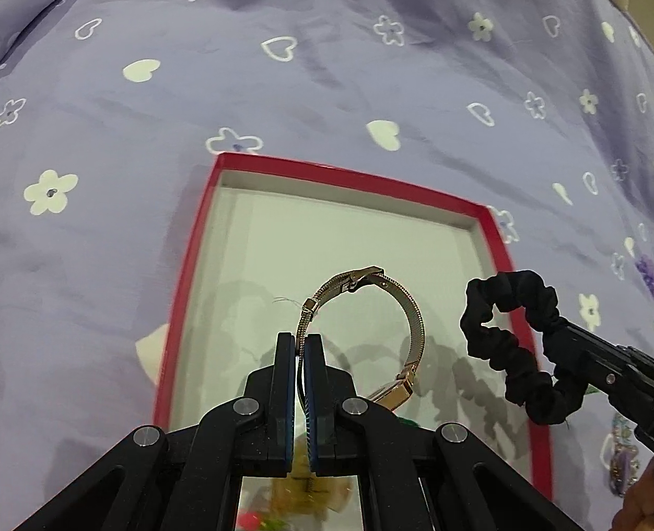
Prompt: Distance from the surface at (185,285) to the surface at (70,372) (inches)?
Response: About 3.2 in.

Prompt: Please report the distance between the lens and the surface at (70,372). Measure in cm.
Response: About 11.9 cm.

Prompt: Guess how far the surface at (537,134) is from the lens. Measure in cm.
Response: About 35.0 cm.

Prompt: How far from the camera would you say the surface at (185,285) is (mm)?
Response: About 143 mm.

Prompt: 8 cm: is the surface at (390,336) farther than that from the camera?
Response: Yes.

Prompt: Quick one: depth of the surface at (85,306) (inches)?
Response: About 5.5 in.

